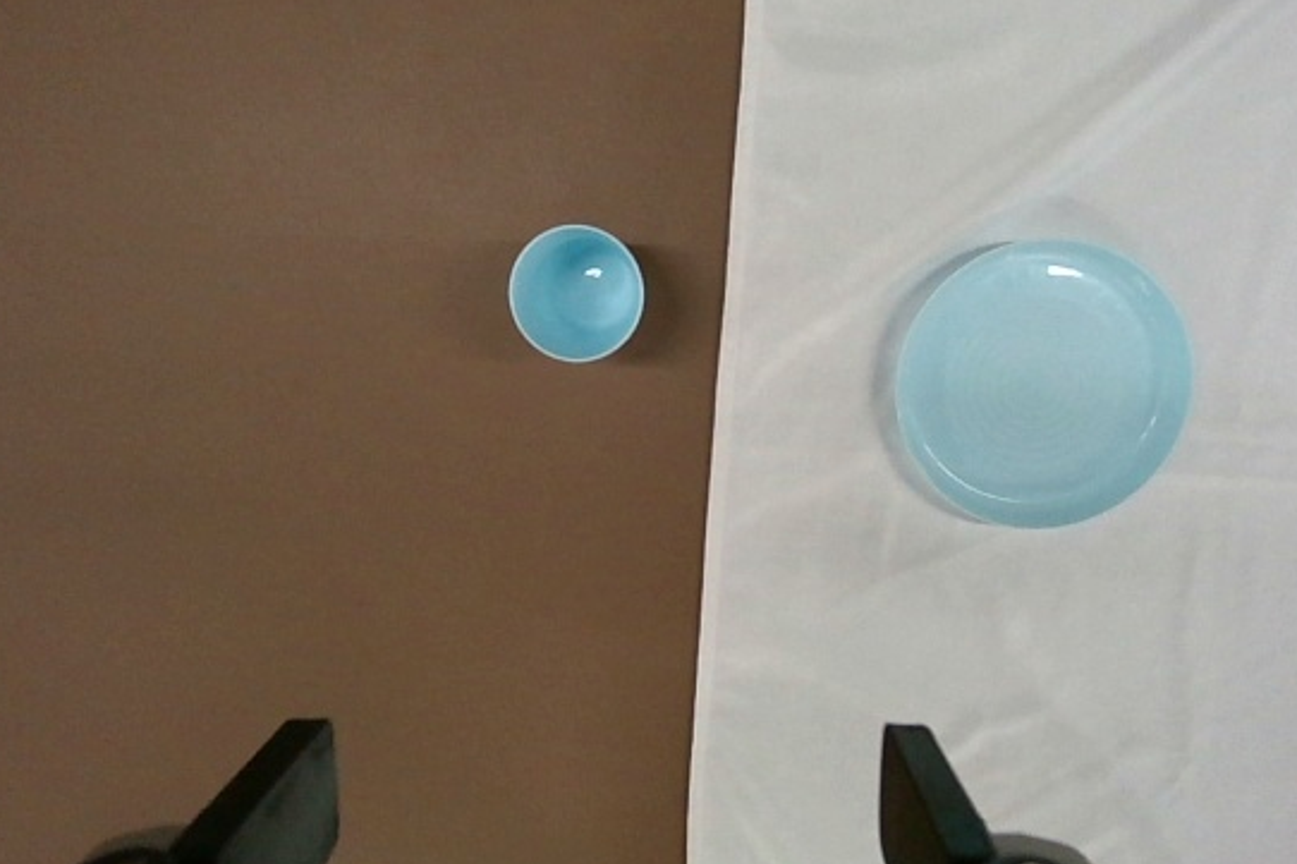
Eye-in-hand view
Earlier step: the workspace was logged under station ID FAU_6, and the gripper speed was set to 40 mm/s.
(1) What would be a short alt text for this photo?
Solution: Blue cup and plate below a gripper
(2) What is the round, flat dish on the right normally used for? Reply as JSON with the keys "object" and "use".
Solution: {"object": "plate", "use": "serving food"}
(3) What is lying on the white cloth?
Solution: A light blue plate
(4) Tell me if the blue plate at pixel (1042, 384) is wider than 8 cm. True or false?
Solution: True.
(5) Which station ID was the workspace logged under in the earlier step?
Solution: The workspace was logged under station ID FAU_6.
